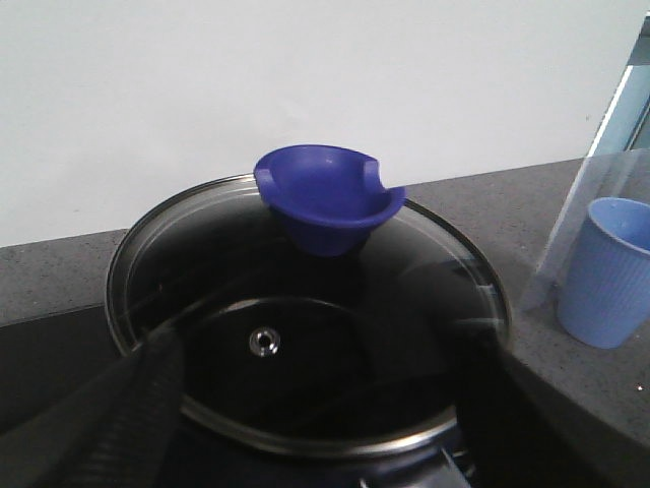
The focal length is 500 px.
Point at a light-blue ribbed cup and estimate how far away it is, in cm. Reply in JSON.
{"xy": [603, 304], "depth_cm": 38.7}
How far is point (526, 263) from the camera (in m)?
0.503
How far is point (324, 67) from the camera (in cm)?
45.7
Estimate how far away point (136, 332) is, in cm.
17.5
